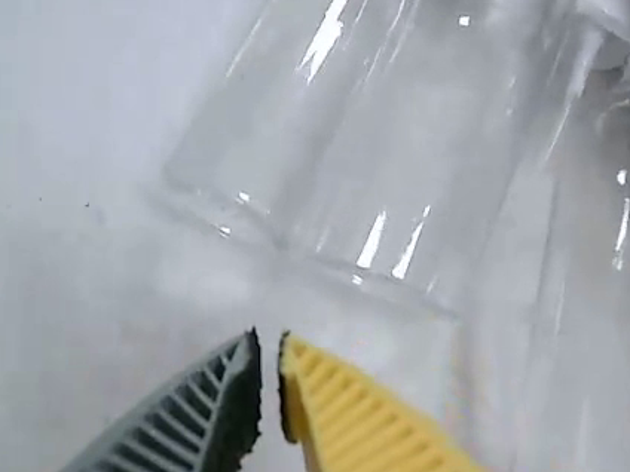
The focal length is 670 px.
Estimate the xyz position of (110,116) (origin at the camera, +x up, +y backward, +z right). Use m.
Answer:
(0.042, -0.232, -0.071)

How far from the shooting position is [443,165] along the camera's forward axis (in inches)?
7.68

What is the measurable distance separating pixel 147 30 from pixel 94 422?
0.450 feet

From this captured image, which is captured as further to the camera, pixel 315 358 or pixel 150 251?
pixel 150 251

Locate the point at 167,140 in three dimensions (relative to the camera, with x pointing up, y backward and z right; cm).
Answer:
(3.2, -22.2, -4.9)

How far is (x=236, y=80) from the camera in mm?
223

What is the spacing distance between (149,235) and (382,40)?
0.317ft

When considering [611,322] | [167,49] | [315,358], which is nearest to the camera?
[315,358]

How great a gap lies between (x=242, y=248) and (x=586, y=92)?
0.11 meters

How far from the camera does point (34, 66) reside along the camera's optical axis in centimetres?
25.0

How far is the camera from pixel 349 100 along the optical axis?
0.21 metres

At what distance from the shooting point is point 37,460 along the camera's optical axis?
19.2 cm

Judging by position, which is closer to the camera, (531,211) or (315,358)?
(315,358)

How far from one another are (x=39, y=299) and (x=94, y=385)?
37mm

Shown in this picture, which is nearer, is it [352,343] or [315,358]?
[315,358]

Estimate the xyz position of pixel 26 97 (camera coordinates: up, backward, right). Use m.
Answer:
(0.051, -0.246, -0.106)

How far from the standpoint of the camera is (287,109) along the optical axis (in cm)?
21.3

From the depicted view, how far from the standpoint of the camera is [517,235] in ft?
0.60

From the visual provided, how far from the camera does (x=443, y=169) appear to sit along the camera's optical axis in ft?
0.64

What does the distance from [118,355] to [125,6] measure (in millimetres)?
131

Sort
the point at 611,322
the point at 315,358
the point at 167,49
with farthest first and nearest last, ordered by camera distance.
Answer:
the point at 167,49, the point at 611,322, the point at 315,358

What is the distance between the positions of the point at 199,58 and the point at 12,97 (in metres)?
0.07

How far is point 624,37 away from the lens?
18.9 cm
